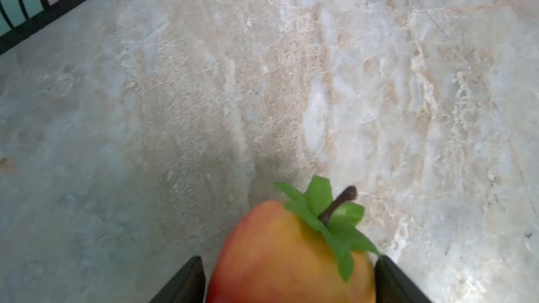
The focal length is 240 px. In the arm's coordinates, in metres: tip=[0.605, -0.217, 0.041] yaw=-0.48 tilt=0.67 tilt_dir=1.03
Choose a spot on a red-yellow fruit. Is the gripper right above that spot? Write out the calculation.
Red-yellow fruit: at (284, 279)
Going straight down, the gripper lands at: (286, 267)
Offset right in the image ≈ -0.002 m
Offset up in the image ≈ 0.004 m
Image right, in the arm's axes = (cos(yaw), sin(yaw)) = (cos(-0.48), sin(-0.48)) = (0.887, -0.462)
Image up, in the arm's axes = (-sin(yaw), cos(yaw)) = (0.462, 0.887)
Move = offset right * image right + offset up * image up = -0.002 * (0.887, -0.462) + 0.004 * (0.462, 0.887) = (0.000, 0.004) m
New position = tip + move = (0.605, -0.217) + (0.000, 0.004) = (0.605, -0.213) m
Distance to move = sqrt(0.000^2 + 0.004^2) = 0.004 m
Lined up (within 0.02 m)? 0.004 < 0.02, so yes
